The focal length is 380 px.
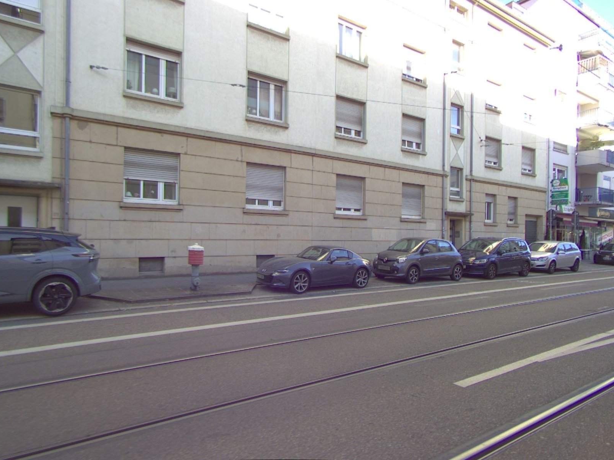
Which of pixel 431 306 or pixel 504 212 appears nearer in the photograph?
pixel 431 306

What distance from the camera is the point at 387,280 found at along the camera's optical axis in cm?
1315

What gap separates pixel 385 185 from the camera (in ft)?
58.6

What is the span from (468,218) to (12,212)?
68.0ft

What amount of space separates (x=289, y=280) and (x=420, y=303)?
3596 millimetres

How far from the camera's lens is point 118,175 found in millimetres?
11062

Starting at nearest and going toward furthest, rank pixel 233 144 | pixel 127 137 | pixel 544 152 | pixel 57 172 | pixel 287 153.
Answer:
pixel 57 172, pixel 127 137, pixel 233 144, pixel 287 153, pixel 544 152

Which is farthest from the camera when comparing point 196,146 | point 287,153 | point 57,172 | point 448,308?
point 287,153

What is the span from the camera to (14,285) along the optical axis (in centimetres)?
658

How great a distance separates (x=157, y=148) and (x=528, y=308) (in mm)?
10927

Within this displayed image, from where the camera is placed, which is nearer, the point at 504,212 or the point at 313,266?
the point at 313,266

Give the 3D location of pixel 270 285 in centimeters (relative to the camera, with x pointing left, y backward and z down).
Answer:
(108, -1102, 155)

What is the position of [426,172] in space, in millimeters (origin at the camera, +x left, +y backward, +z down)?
(-6064, -19647, -2829)

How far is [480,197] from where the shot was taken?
73.9 ft

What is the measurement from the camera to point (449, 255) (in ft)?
47.1

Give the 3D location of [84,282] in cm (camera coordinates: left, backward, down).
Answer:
(443, -730, 101)

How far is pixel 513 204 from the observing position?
2481 centimetres

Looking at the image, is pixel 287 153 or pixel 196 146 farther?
pixel 287 153

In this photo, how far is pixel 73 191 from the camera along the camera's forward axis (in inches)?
408

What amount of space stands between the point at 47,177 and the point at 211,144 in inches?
195

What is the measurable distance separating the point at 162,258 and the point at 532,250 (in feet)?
56.8

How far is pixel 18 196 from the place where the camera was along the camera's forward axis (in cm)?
1004

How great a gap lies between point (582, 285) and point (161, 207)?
44.0 ft
